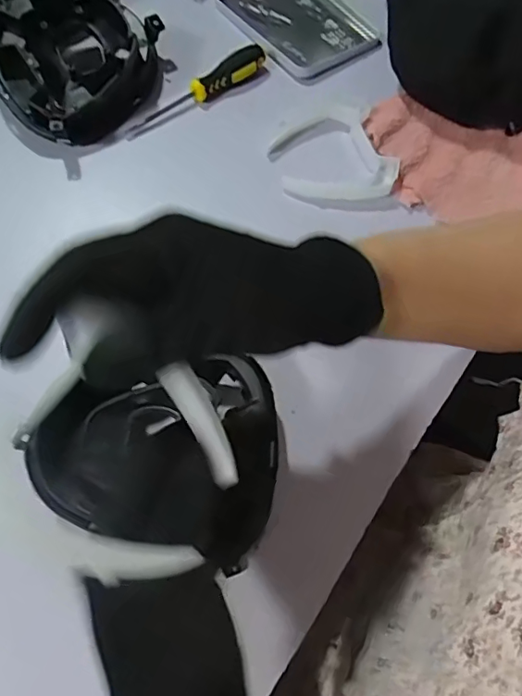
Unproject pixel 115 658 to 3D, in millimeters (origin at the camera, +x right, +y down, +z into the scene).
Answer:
(-61, 131, 224)

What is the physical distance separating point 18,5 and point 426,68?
0.368 metres

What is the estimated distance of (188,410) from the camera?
0.240 meters

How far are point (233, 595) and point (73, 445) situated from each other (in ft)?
0.425

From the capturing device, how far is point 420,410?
0.366m

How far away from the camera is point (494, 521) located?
0.243 m

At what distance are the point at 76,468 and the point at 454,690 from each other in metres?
0.223

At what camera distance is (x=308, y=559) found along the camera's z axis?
1.102 ft

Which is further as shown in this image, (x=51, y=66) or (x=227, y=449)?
(x=51, y=66)

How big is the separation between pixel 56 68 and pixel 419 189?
335mm

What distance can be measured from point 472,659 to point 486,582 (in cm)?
3.1

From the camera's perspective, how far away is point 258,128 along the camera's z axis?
0.517 meters

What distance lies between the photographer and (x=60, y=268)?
211 mm

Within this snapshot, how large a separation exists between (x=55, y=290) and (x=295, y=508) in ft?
0.698

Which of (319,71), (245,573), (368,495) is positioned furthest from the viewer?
(319,71)

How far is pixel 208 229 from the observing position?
0.243 m

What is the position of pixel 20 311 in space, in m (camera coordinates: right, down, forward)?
(-0.092, -0.014, 0.205)

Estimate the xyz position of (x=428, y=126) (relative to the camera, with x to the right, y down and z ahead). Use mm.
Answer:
(151, -200, 482)

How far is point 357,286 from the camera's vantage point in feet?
0.847

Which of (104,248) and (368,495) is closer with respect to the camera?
(104,248)

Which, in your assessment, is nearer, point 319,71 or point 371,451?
point 371,451

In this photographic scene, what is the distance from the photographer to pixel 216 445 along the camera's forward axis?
0.237m

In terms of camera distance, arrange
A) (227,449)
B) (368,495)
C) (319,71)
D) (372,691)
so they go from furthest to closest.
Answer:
(319,71)
(368,495)
(372,691)
(227,449)
